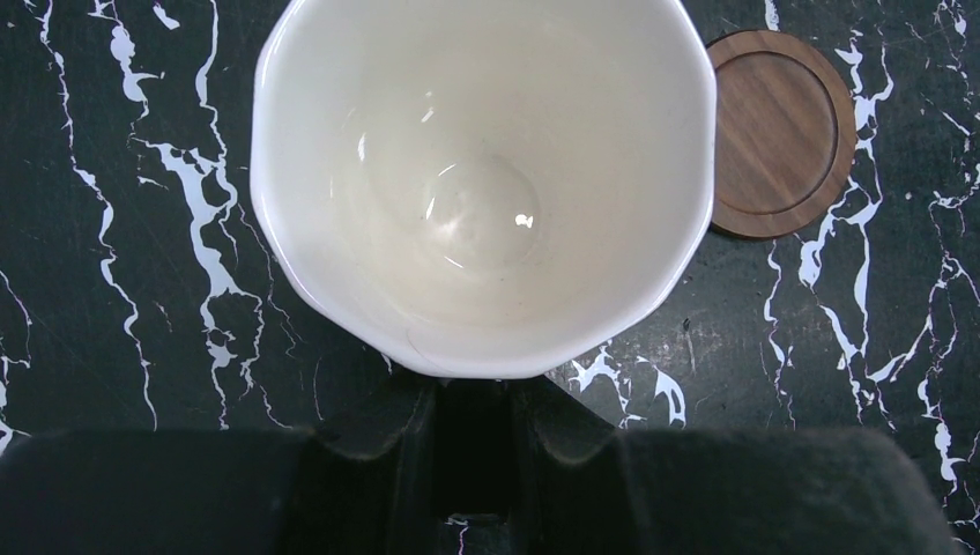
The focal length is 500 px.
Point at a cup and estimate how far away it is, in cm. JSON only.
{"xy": [484, 132], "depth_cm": 11.6}
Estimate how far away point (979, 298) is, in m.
0.236
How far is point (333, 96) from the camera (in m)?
0.098
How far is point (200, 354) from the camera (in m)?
0.198
